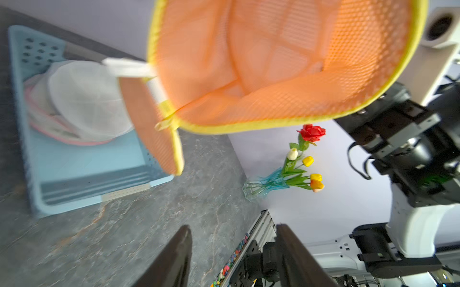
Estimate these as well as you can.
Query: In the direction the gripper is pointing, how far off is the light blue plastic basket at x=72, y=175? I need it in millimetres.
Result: 175 millimetres
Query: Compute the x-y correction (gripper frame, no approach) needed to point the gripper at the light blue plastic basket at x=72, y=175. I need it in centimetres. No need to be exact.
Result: 29 centimetres to the left and 10 centimetres down
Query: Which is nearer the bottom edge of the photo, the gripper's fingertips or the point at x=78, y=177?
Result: the gripper's fingertips
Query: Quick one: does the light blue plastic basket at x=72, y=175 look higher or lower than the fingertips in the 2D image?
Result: higher
